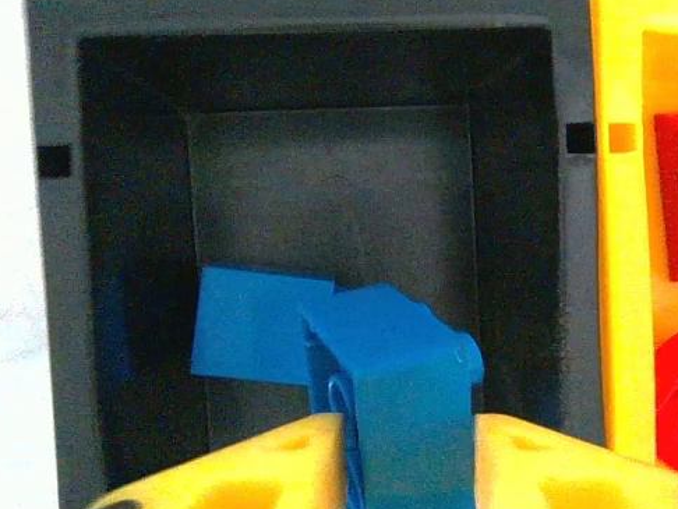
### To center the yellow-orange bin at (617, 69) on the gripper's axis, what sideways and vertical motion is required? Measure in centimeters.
4.7 centimeters to the right and 5.3 centimeters up

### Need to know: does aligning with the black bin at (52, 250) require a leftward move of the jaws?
Yep

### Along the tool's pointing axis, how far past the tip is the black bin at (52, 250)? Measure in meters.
0.031 meters

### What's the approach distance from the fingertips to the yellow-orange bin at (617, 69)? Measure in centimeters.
5.9 centimeters

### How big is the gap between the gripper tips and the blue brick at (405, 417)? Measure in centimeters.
1.2 centimeters

